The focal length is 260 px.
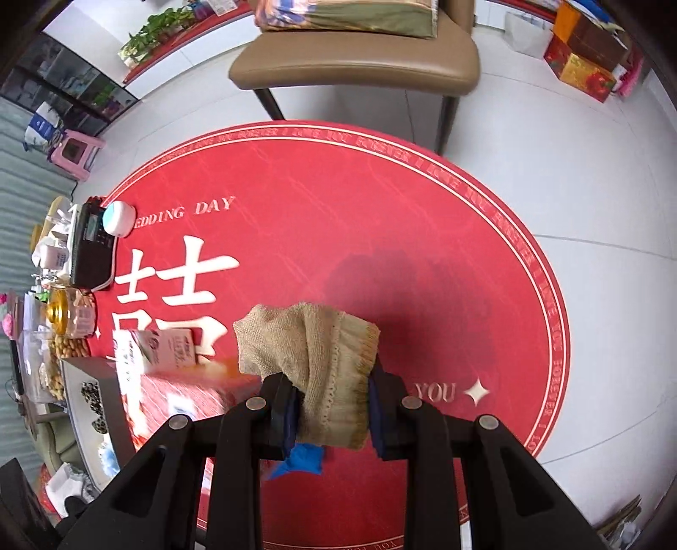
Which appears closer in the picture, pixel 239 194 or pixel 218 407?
pixel 218 407

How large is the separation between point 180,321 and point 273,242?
0.561ft

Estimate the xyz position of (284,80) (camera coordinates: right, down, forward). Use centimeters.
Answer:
(-8.6, -38.0, 35.6)

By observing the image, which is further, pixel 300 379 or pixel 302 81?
pixel 302 81

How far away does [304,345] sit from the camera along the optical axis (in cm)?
9.7

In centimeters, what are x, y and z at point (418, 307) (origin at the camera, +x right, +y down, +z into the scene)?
(8.5, 1.8, 24.5)

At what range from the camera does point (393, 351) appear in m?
0.246

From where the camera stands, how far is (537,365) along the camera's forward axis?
0.208 metres

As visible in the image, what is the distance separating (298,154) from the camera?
29.3cm

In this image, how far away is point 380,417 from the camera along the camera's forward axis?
0.073 metres

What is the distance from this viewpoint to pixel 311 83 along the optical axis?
1.171 ft

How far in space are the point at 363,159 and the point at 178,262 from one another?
27.9 centimetres

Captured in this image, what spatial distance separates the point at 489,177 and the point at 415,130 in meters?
0.286

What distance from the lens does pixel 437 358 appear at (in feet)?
0.772

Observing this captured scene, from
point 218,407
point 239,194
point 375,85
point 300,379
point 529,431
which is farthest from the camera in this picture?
point 375,85

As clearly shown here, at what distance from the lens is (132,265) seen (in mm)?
348

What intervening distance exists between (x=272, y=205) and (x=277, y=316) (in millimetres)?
221

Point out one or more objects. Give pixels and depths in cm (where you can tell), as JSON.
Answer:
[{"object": "tan knit sock", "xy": [313, 364], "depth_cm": 9.4}, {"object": "brown chair", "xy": [360, 64]}]
